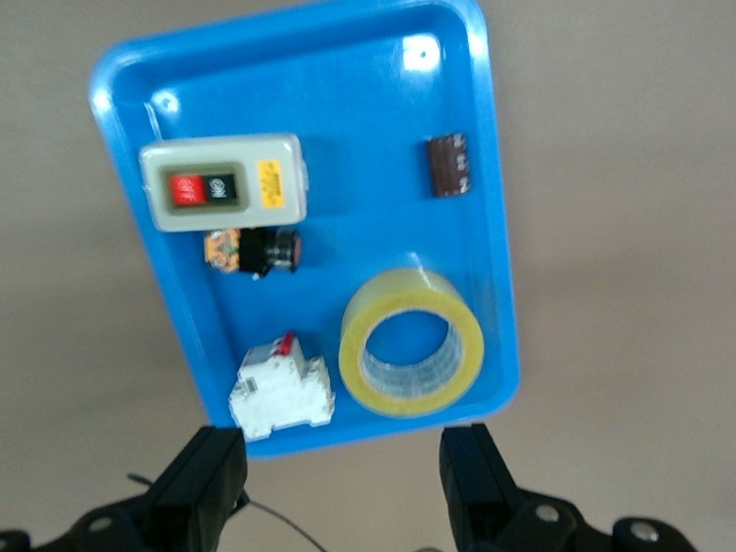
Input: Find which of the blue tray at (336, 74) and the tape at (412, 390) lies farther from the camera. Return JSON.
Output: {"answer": "tape"}
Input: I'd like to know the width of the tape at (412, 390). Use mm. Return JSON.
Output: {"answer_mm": 109}
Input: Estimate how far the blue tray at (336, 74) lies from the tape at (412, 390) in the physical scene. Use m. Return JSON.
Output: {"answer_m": 0.250}
